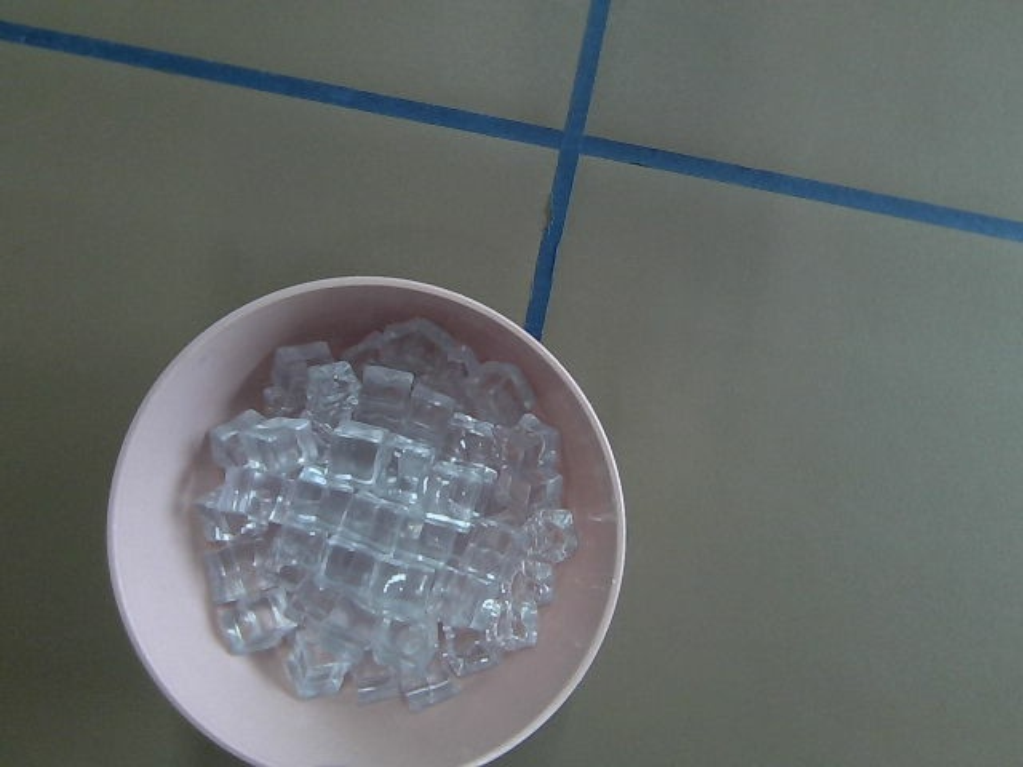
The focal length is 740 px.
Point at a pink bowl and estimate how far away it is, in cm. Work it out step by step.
Pixel: (235, 699)
Edges: (109, 522), (624, 522)
Size in pixels = 624 - 109 = 515 px
Real size ≈ 20.1 cm
Depth = focal length × real size / size in pixels = 740 × 20.1 / 515 = 28.9 cm
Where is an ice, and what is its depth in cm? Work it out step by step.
Pixel: (253, 623)
Edges: (220, 634), (283, 614)
Size in pixels = √((283 - 220)² + (634 - 614)²) = 66 px
Real size ≈ 2.8 cm
Depth = focal length × real size / size in pixels = 740 × 2.8 / 66 = 31.4 cm
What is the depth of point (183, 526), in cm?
33.0
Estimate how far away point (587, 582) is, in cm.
31.9
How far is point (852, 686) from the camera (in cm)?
38.6
